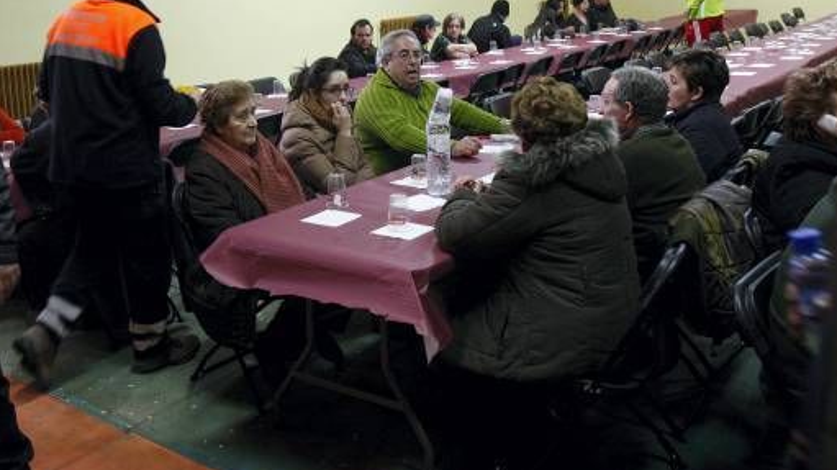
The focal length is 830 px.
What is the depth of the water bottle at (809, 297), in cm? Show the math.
Opposite edges: (812, 227), (810, 353)
Actual span ~ 15.5 cm
Span in the image = sqrt((812 - 810)**2 + (353 - 227)**2) = 126 px
Distance = focal length * actual span / span in the image = 830 * 15.5 / 126 = 102.1 cm
